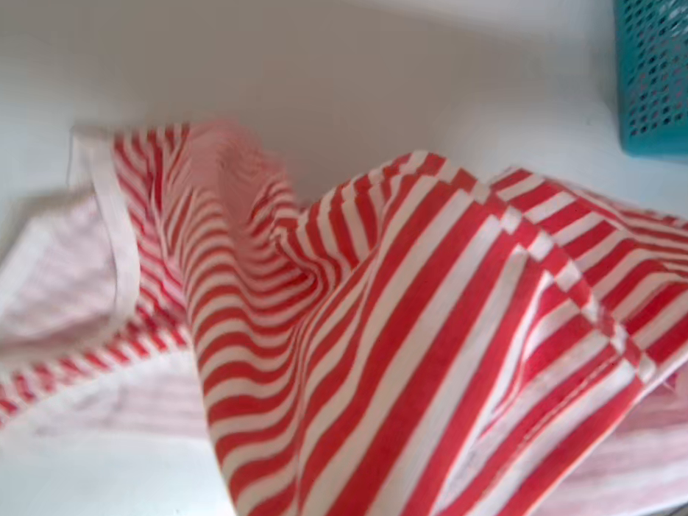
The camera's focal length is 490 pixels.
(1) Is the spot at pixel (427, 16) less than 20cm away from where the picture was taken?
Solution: no
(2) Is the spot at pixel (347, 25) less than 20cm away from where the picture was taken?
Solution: no
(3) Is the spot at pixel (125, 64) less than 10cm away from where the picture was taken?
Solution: no
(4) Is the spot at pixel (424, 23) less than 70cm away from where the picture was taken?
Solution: yes
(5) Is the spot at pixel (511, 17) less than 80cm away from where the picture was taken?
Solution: yes
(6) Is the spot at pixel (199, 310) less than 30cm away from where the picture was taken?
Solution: yes
